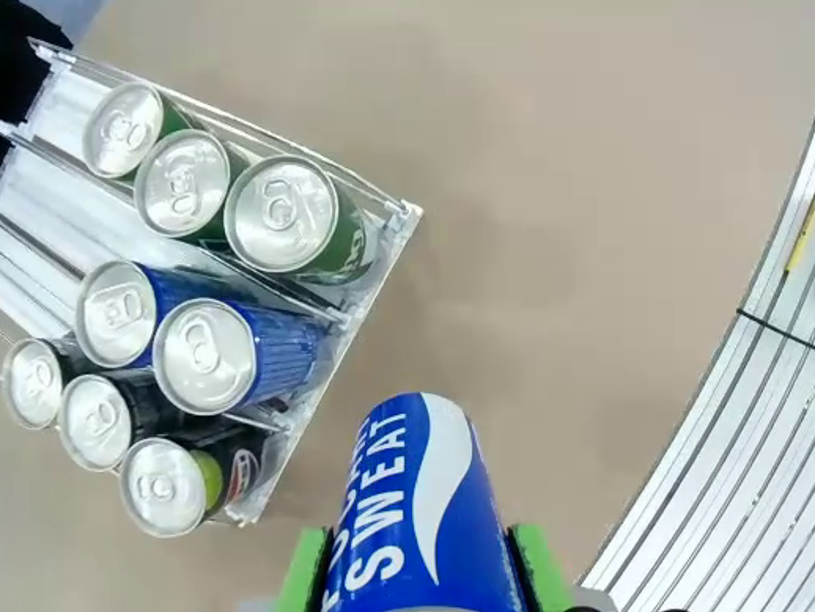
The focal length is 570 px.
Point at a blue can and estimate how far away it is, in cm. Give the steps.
Position in the image: (224, 356)
Opposite edges: (232, 409), (243, 303)
Apparent size = sqrt((243 - 232)^2 + (409 - 303)^2) = 107 px
True size: about 4.7 cm
Depth = focal length * true size / apparent size = 570 * 4.7 / 107 = 25.0 cm
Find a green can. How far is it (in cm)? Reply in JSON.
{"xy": [132, 117], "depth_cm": 23.8}
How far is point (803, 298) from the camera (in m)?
0.463
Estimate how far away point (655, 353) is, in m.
0.357
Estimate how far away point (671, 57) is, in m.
0.340
